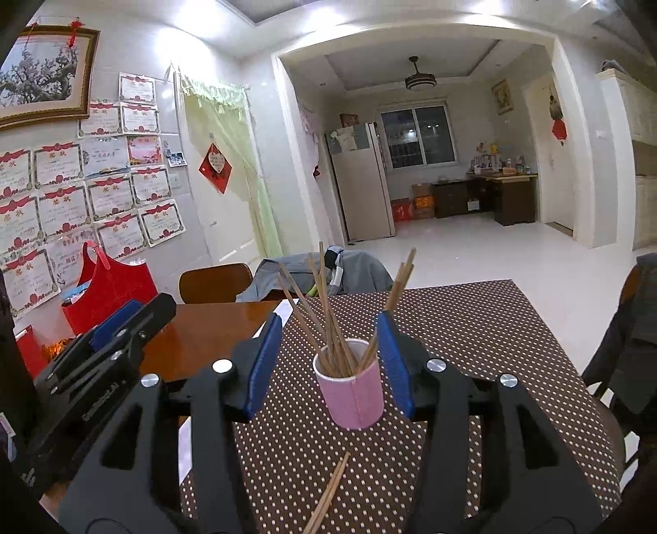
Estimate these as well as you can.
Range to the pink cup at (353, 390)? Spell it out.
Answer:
Twenty-seven centimetres
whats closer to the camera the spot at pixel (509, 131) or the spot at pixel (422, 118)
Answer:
The spot at pixel (509, 131)
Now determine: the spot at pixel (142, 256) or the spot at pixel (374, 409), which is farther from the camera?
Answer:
The spot at pixel (142, 256)
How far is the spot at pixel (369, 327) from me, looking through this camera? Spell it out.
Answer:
Fifty-three centimetres
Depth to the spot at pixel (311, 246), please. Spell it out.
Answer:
Two hundred forty-three centimetres
